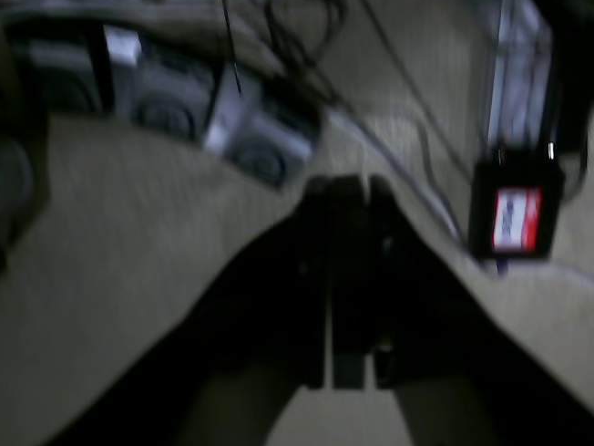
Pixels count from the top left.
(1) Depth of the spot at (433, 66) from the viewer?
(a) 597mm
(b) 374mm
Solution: (a)
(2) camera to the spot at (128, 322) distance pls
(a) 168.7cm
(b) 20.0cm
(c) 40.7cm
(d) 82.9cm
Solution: (d)
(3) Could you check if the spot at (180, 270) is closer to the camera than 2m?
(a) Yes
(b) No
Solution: (a)
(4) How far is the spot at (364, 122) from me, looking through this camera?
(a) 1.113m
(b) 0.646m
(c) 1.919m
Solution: (b)
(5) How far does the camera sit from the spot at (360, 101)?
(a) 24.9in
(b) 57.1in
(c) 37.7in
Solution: (a)
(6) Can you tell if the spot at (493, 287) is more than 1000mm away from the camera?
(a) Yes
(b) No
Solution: (b)
